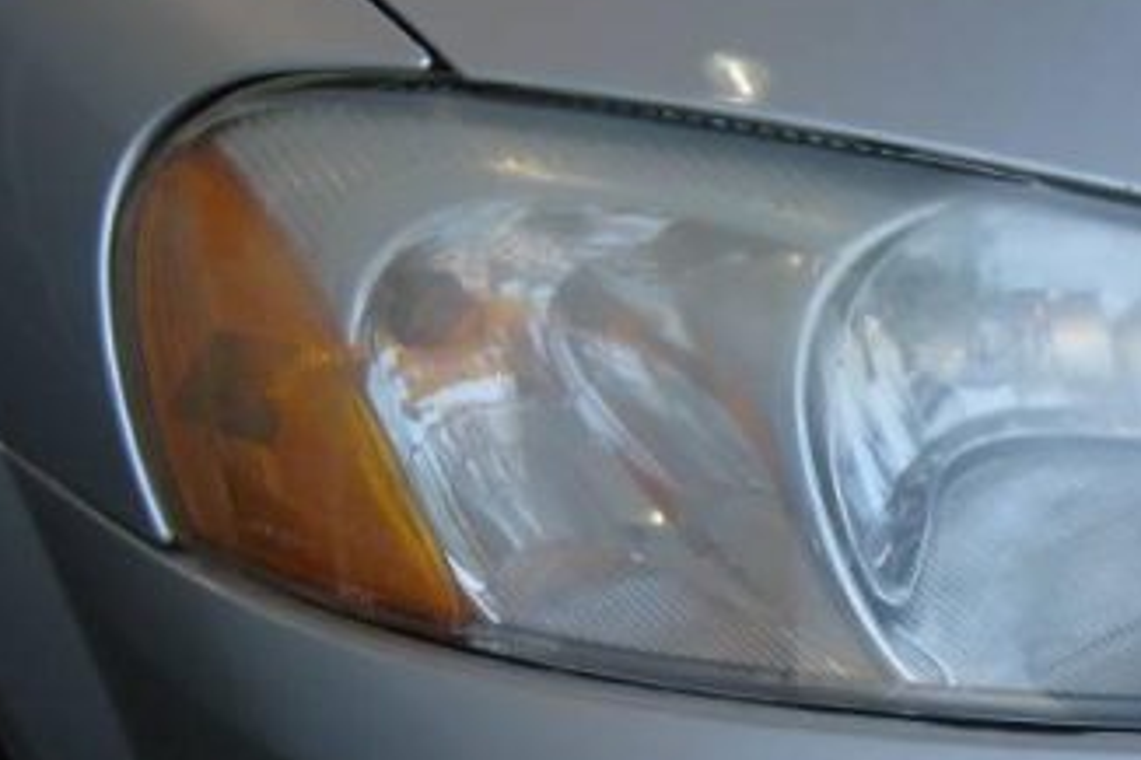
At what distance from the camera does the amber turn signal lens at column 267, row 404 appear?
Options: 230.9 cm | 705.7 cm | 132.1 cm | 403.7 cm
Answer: 132.1 cm
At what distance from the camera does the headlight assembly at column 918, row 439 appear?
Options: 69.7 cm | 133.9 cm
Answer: 133.9 cm
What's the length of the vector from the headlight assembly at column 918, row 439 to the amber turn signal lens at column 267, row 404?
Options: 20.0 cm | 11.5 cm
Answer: 20.0 cm
